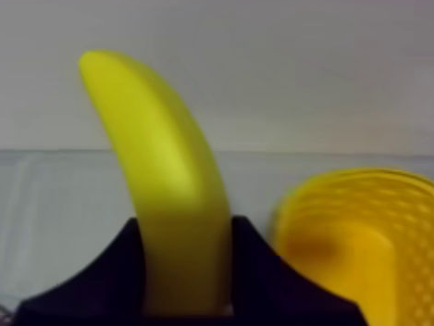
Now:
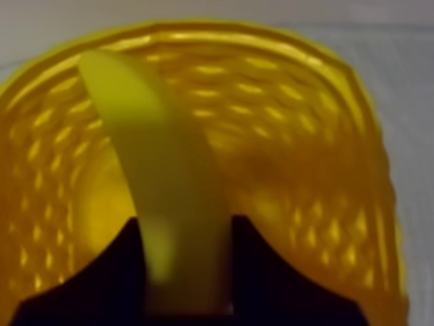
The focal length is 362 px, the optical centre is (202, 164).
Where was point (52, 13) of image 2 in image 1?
[274, 124]
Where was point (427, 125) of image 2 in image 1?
out of view
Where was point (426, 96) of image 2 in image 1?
out of view
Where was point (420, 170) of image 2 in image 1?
out of view
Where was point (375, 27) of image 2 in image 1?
out of view
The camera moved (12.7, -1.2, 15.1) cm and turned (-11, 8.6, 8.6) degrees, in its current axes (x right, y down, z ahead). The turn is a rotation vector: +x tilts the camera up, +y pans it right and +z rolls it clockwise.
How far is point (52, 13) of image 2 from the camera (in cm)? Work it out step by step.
Match in image 1: (274, 124)
Lens distortion: too large to triangulate
Estimated depth ≈ 24.7 cm
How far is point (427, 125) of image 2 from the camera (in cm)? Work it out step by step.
Match in image 1: out of view, so can't triangulate
Estimated depth ≈ 25.2 cm
